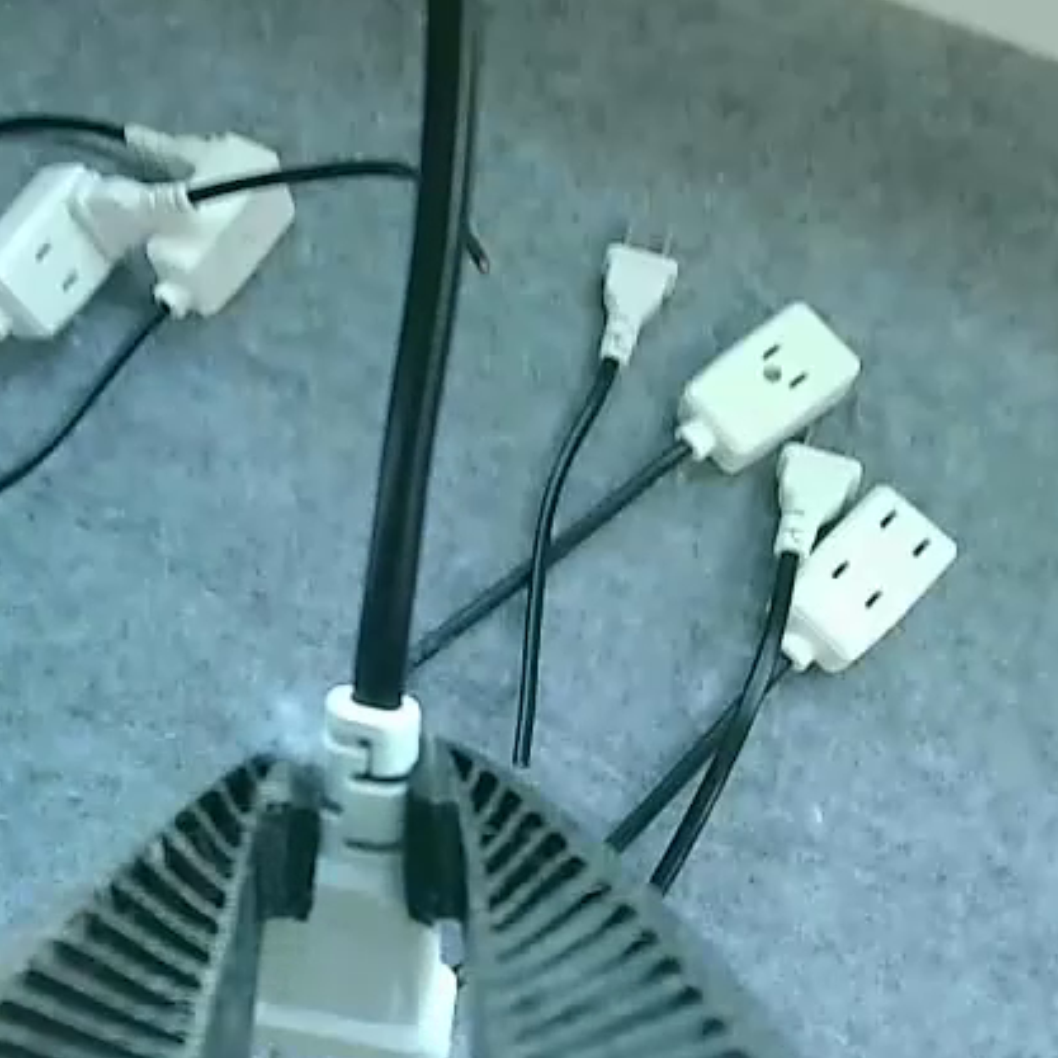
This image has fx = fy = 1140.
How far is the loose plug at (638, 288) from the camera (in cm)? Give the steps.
Actual size ≈ 3.3 cm
Endpoints: (634, 354), (642, 248)
Size in the image = √((642 - 634)² + (354 - 248)²) = 106 px
Depth = focal length · actual size / size in the image = 1140 · 3.3 / 106 = 35.5 cm
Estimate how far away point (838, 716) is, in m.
0.324
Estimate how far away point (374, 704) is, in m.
0.123
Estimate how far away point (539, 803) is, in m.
0.114
